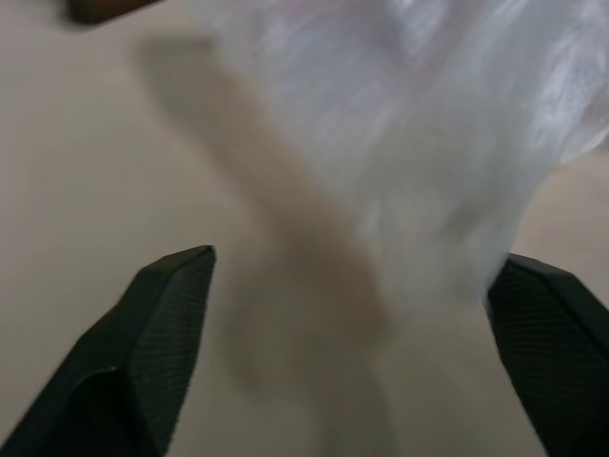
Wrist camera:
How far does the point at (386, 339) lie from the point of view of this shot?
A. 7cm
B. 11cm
B
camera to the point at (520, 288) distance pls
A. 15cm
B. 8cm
B
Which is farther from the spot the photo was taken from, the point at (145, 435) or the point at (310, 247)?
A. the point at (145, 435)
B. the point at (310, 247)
B
